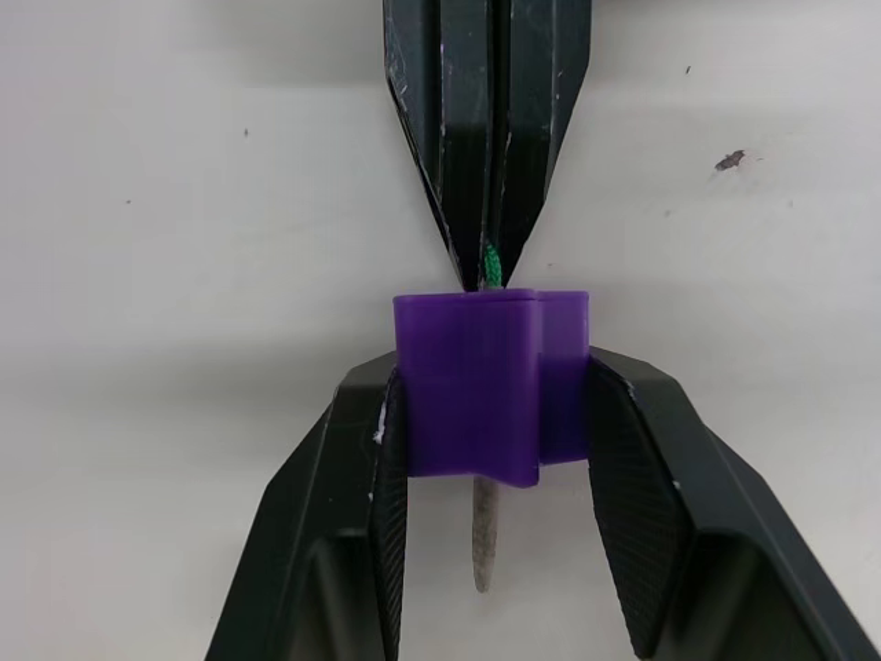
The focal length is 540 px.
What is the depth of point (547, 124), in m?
0.084
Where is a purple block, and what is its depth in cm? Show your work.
Position in the image: (490, 361)
Endpoints: (490, 291), (490, 477)
Span in the image = 477 − 291 = 186 px
Physical span ≈ 2.9 cm
Depth = focal length × physical span ÷ span in the image = 540 × 2.9 ÷ 186 = 8.4 cm
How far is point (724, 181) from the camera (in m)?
0.110
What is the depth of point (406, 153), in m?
0.104
